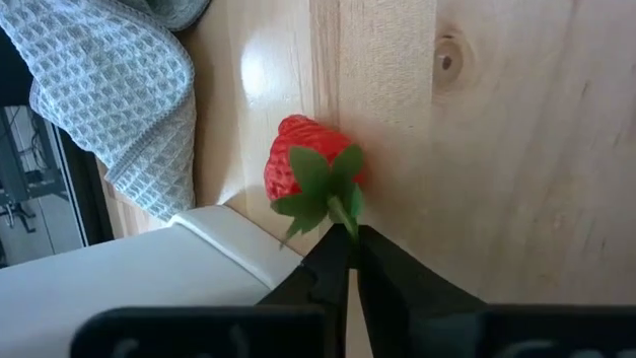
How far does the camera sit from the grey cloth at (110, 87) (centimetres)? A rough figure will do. ~16 cm.
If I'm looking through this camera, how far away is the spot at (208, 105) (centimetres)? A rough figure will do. ~17 cm.
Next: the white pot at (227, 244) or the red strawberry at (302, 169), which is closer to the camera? The red strawberry.
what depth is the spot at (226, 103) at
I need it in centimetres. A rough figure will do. ~16 cm.
